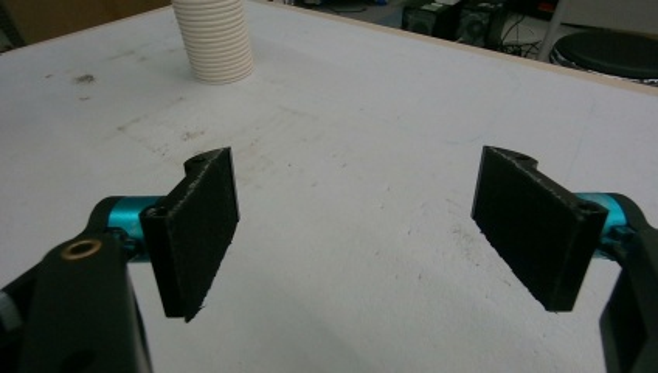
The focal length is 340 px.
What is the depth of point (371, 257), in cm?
20.9
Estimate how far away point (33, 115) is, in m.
0.346
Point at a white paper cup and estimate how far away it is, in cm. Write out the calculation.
Location: (211, 19)
Endpoints: (185, 44), (246, 32)
Size in the image = √((246 − 185)² + (44 − 32)²) = 62 px
Actual size ≈ 6.7 cm
Depth = focal length × actual size ÷ size in the image = 340 × 6.7 ÷ 62 = 36.7 cm
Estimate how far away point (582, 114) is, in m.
0.321
